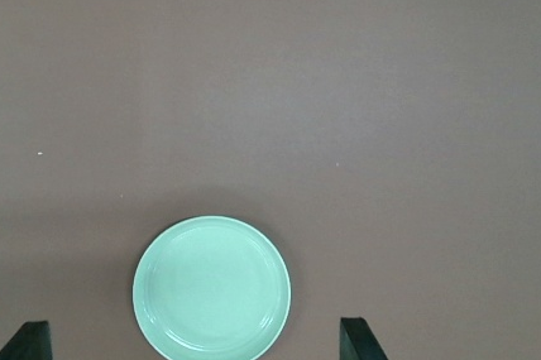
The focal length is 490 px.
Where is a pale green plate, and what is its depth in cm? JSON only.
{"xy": [212, 279], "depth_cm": 63.3}
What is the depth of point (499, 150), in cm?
64.0
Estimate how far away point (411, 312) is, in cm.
64.1
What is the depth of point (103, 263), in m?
0.634
